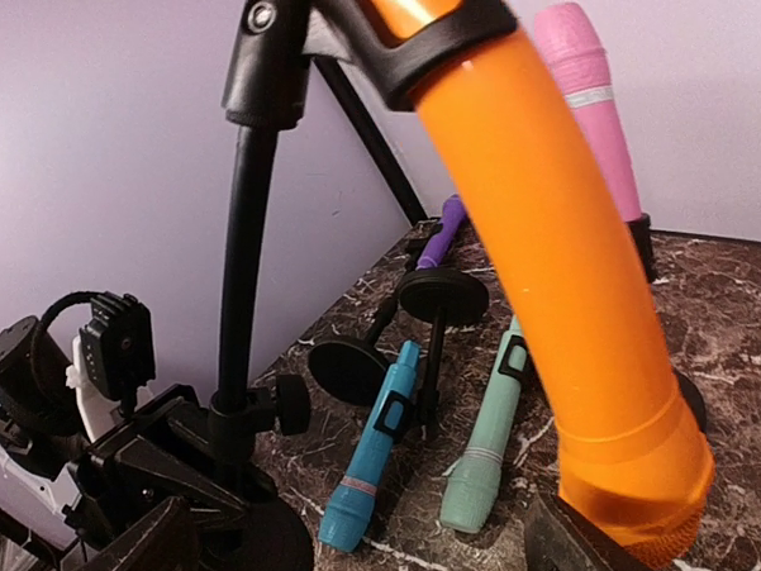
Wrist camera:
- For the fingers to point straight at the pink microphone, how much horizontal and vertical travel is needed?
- About 126 millimetres to the right and 142 millimetres up.
